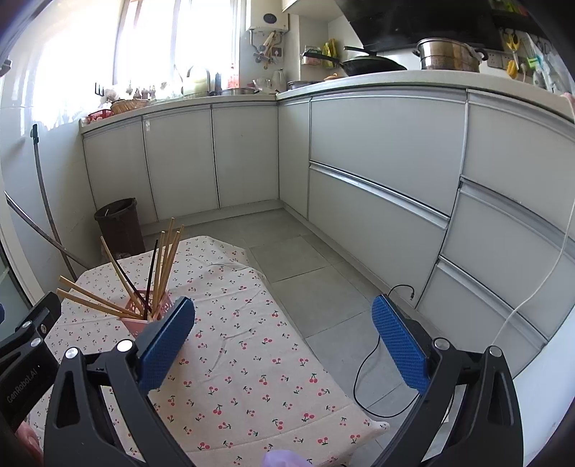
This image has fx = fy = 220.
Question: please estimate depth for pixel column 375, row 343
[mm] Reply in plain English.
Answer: Along the camera's viewing axis, pixel column 375, row 343 is 605 mm out.

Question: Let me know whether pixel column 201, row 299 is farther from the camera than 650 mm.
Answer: no

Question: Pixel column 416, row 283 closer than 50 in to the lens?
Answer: yes

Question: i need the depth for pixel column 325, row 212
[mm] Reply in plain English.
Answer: From the viewpoint of this photo, pixel column 325, row 212 is 1009 mm away.

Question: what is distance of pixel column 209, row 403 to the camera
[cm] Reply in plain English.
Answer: In camera coordinates, pixel column 209, row 403 has a depth of 24 cm.

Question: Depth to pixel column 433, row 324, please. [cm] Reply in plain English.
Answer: The z-distance from the camera to pixel column 433, row 324 is 54 cm.

